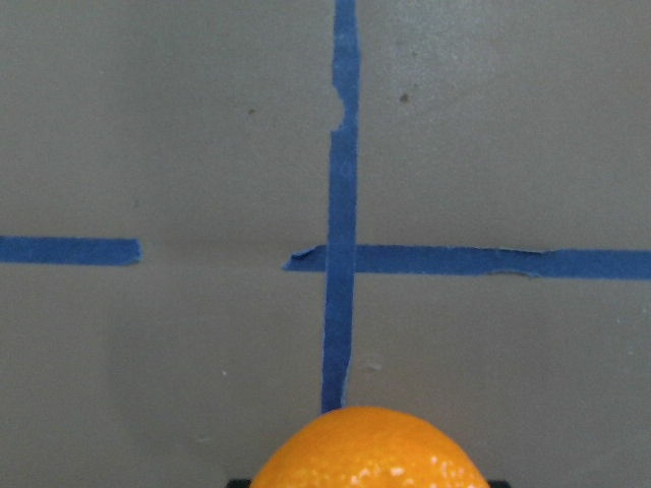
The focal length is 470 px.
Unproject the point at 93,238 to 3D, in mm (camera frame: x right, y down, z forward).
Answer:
(-93, -2, 188)

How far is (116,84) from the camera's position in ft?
0.631

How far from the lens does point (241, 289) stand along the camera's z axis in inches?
7.14

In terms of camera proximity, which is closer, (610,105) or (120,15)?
(610,105)

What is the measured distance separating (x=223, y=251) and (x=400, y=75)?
0.097 metres

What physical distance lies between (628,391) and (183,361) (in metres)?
0.163

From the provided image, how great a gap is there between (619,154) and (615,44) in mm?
42

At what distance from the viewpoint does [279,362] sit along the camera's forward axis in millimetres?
178

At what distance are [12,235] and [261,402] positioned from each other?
123 millimetres

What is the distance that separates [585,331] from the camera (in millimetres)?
168

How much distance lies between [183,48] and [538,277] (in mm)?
164

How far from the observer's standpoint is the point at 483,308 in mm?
172

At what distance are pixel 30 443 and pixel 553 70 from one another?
0.817ft

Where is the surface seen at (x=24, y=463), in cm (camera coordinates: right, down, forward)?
(-11.9, 8.7, 18.5)

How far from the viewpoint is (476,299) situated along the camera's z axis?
0.173 metres

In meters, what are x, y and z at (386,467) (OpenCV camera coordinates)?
(0.016, 0.060, 0.126)

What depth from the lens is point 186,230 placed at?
0.185 meters

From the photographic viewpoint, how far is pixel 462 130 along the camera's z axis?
0.583 ft

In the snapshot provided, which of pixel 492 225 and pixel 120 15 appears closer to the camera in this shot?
pixel 492 225

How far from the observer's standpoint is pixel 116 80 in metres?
0.192
